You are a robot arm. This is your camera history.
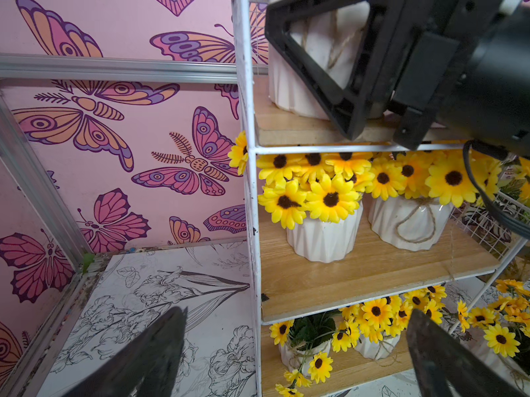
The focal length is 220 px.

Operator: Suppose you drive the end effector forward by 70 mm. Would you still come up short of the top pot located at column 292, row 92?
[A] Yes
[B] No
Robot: A
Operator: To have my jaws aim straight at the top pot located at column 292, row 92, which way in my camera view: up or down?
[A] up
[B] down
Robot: A
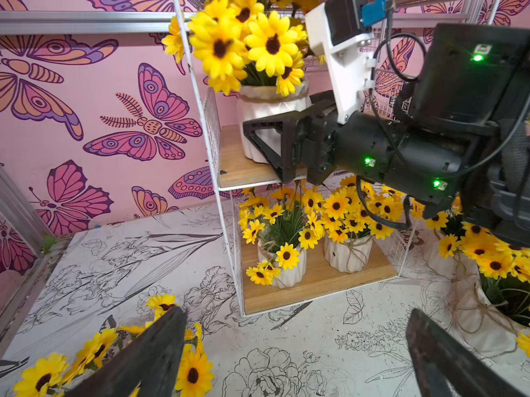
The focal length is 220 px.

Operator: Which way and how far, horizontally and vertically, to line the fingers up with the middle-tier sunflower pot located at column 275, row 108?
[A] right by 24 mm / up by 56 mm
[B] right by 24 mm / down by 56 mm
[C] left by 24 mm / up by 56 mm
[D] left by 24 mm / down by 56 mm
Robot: C
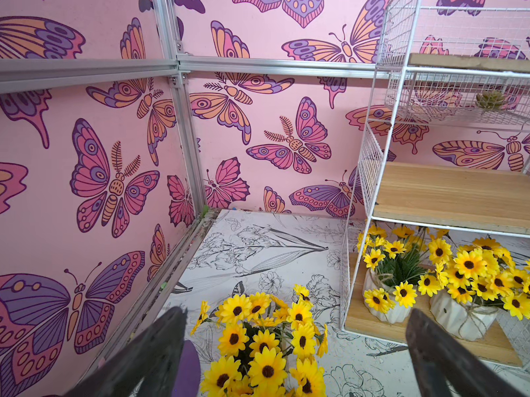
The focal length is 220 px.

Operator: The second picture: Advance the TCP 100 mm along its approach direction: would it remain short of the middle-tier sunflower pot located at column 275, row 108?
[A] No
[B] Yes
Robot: B
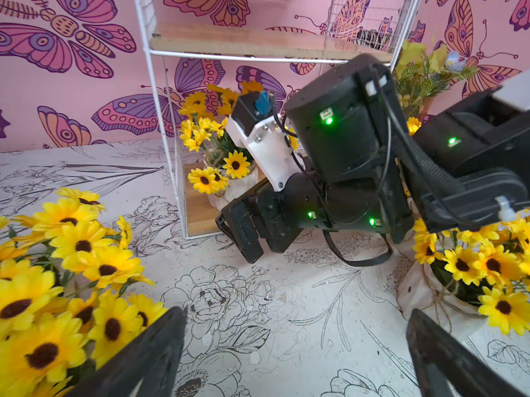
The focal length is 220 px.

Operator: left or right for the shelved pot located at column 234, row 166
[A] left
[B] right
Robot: A
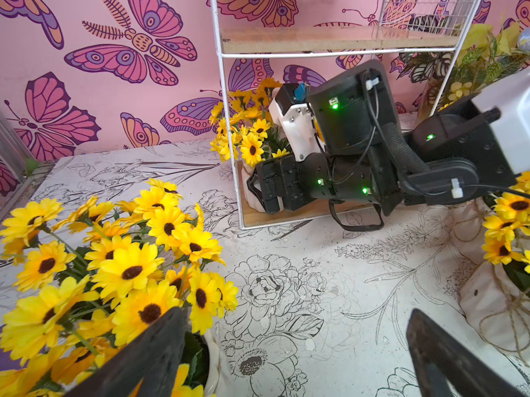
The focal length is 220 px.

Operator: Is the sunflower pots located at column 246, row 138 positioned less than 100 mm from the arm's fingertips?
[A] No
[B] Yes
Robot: A
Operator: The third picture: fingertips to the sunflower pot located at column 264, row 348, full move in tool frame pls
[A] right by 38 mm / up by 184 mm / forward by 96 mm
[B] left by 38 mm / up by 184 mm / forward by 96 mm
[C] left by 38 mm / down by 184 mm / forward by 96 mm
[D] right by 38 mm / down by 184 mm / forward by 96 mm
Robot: C
